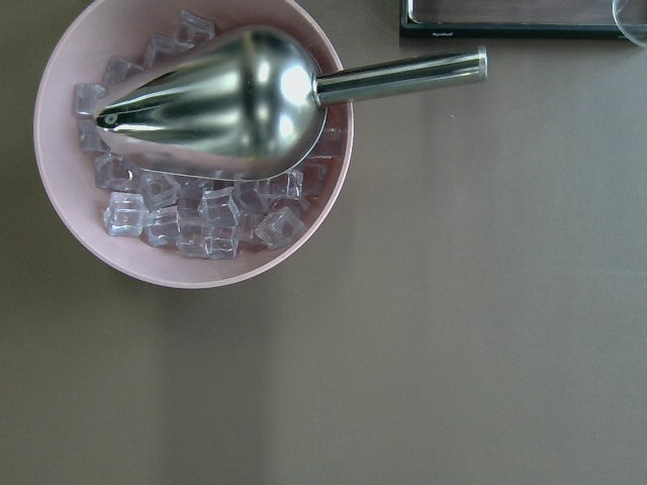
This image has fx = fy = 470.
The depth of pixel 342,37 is 38.4 centimeters.
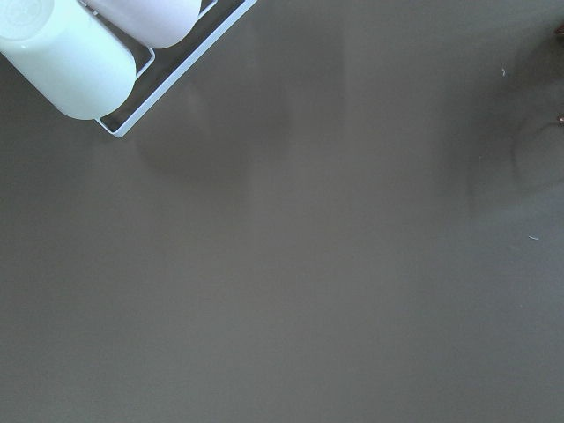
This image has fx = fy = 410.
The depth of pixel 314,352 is 38.1 centimeters.
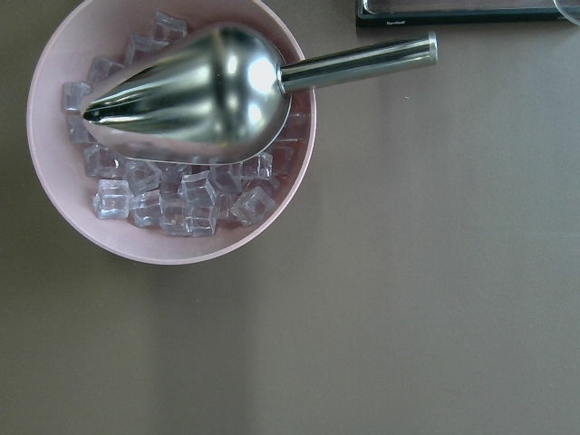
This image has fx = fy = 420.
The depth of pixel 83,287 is 38.8 centimeters.
